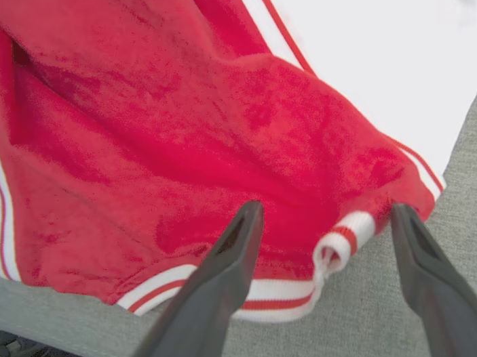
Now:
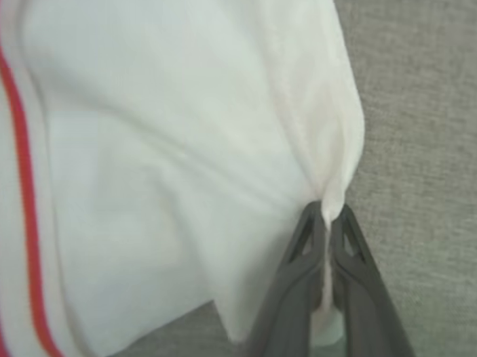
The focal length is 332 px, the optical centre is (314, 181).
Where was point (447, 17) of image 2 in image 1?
out of view
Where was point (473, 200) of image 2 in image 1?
out of view
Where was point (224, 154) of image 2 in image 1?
out of view
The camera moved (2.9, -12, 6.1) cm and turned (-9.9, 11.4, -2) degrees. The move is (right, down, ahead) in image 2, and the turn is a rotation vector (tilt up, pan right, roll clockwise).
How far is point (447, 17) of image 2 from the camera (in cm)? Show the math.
Match in image 1: out of view, so can't triangulate
Depth ≈ 9.8 cm
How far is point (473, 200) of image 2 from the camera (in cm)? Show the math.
Match in image 1: out of view, so can't triangulate
Depth ≈ 10.0 cm
